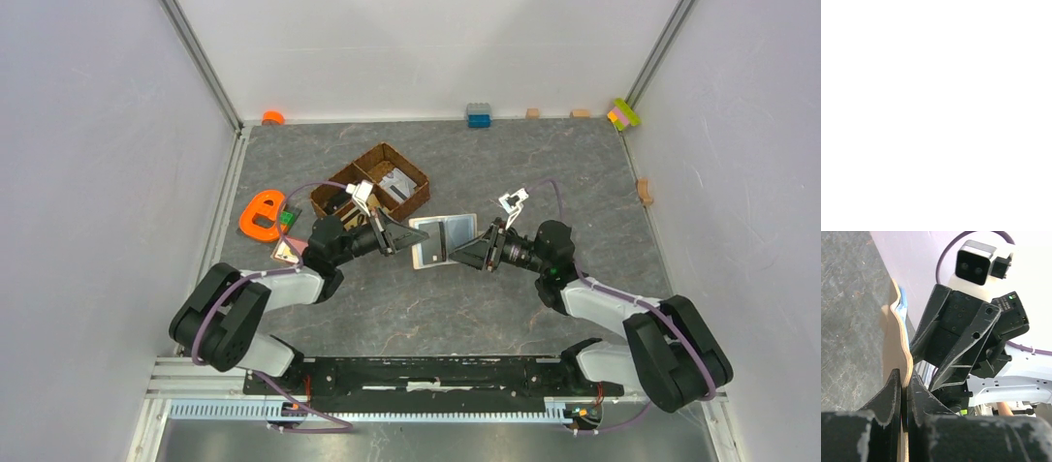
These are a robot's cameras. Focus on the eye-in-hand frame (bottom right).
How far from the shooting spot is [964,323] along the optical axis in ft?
0.871

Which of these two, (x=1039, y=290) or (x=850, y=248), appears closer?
(x=850, y=248)

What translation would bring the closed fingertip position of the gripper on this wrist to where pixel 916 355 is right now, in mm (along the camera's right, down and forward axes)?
(-1, -8, 91)

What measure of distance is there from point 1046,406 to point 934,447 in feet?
4.065

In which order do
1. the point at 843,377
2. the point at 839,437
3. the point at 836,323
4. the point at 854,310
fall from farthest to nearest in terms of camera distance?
1. the point at 854,310
2. the point at 836,323
3. the point at 843,377
4. the point at 839,437

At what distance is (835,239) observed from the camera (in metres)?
0.421

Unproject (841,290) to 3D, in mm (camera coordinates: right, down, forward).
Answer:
(-188, -111, 391)

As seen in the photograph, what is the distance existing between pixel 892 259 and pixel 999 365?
50.8 centimetres

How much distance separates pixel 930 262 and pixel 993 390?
44.3cm

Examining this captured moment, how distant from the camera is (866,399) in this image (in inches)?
14.56

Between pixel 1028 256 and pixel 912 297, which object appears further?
pixel 912 297

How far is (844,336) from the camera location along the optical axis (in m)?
0.358

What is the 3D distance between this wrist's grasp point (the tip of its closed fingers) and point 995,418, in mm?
117

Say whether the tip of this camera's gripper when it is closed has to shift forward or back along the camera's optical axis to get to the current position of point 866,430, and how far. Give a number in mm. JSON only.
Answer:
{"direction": "back", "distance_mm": 116}

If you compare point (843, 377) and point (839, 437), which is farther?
point (843, 377)

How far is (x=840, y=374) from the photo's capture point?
1.054 ft

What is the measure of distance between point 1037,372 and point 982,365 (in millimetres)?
132

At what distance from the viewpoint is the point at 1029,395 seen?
49.1 centimetres

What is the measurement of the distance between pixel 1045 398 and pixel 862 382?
398mm

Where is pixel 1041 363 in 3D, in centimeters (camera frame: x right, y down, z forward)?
(19.3, 3.1, 41.9)

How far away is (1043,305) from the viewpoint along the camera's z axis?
716 mm

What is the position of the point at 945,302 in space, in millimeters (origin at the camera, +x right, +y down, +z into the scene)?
(10, -54, 261)

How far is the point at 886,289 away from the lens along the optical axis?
610 mm

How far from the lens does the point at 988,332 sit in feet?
0.830

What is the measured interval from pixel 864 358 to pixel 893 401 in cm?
33.8

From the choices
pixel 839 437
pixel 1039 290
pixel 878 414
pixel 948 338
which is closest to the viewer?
pixel 839 437

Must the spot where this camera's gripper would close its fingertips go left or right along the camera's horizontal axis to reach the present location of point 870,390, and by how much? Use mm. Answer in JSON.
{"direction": "left", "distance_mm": 105}
